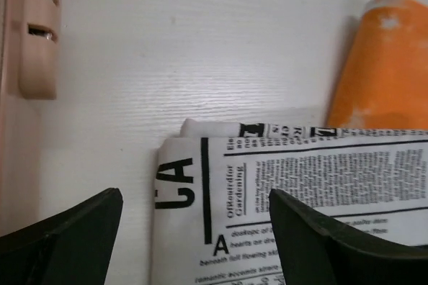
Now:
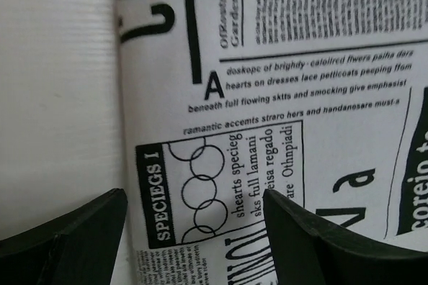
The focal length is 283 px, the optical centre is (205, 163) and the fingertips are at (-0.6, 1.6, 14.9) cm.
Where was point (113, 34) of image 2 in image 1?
[150, 202]
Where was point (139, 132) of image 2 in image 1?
[161, 277]
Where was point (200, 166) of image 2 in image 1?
out of view
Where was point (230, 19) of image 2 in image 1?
[236, 197]
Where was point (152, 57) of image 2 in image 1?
[175, 224]
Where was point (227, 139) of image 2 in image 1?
out of view
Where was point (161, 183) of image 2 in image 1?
out of view
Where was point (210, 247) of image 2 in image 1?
out of view
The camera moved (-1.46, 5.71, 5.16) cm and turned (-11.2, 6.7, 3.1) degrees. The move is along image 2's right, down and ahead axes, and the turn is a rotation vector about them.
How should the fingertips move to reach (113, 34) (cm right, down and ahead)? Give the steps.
Match in image 1: (150, 202)
Lens distortion: small
Without the rotation = (150, 202) rotated by (11.2, -6.7, -3.1) degrees = (116, 151)
Disparity in y = 151 − 34 = 117 px
Pixels from centre = 151 − 163 = -12 px
Depth = (focal length × move down − pixels from centre × move ahead) ÷ disparity = (283 × 5.71 − (-12) × 5.16) ÷ 117 = (1615.93 − (-61.92)) ÷ 117 = 1677.85 ÷ 117 = 14.3 cm
Right of the camera = (x − centre x) × depth ÷ focal length = (113 − 205) × 14.3 ÷ 283 = -4.6 cm
Down from the camera = (y − centre y) × depth ÷ focal length = (34 − 163) × 14.3 ÷ 283 = -6.5 cm
Offset = (right, down, depth) − fingertips = (-4.6, -6.5, 14.3) − (-0.6, 1.6, 14.9) = (-4.0, -8.1, -0.6) cm
If I closed now, would that point be between the fingertips? no
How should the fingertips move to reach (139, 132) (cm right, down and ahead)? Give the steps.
Match in image 1: (161, 277)
Lens distortion: small
Without the rotation = (161, 277) rotated by (11.2, -6.7, -3.1) degrees = (134, 221)
Disparity in y = 221 − 132 = 89 px
Pixels from centre = 221 − 163 = 58 px
Depth = (focal length × move down − pixels from centre × move ahead) ÷ disparity = (283 × 5.71 − 58 × 5.16) ÷ 89 = (1615.93 − 299.28) ÷ 89 = 1316.65 ÷ 89 = 14.8 cm
Right of the camera = (x − centre x) × depth ÷ focal length = (139 − 205) × 14.8 ÷ 283 = -3.5 cm
Down from the camera = (y − centre y) × depth ÷ focal length = (132 − 163) × 14.8 ÷ 283 = -1.6 cm
Offset = (right, down, depth) − fingertips = (-3.5, -1.6, 14.8) − (-0.6, 1.6, 14.9) = (-2.9, -3.2, -0.1) cm
If I closed now, would that point be between the fingertips? no
